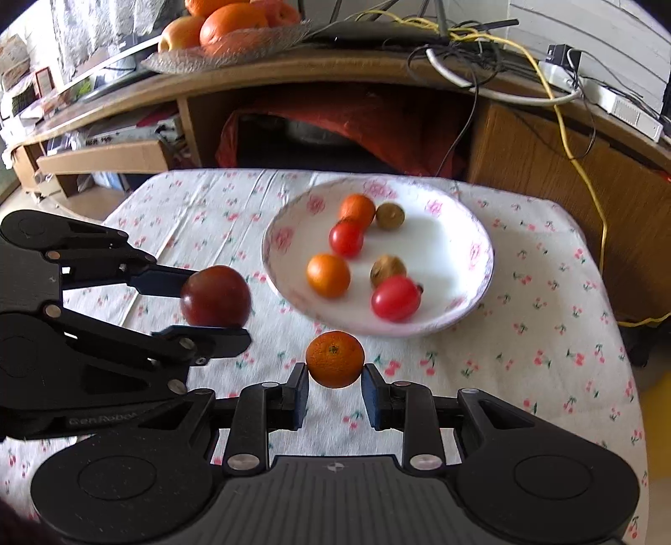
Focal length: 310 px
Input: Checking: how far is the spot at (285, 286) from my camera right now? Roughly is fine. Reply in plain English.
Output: The distance from the camera to the spot at (285, 286) is 219 mm.
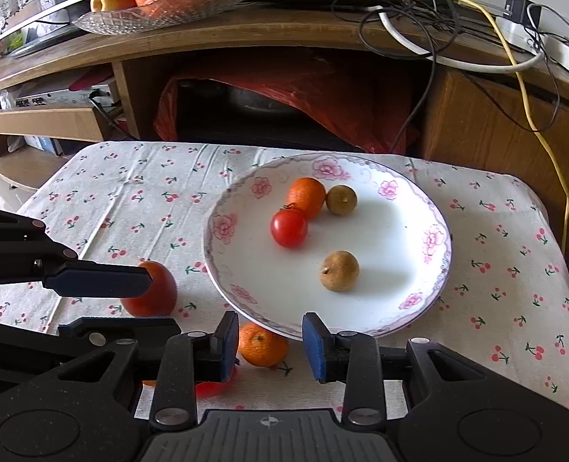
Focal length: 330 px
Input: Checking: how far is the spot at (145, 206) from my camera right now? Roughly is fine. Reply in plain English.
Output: The distance from the camera to the spot at (145, 206) is 300 mm.
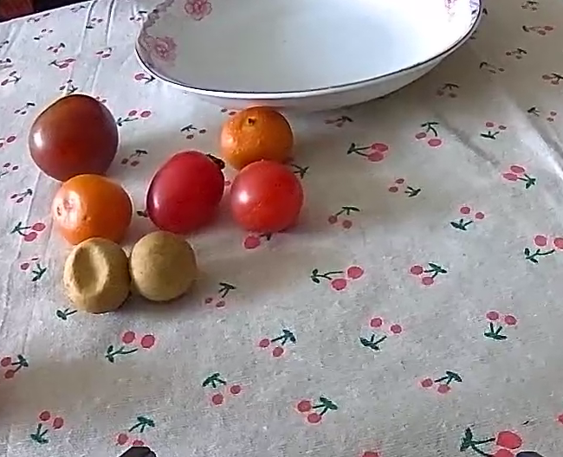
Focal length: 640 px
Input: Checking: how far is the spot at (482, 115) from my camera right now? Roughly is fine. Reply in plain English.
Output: The distance from the camera to the spot at (482, 115) is 294 mm.
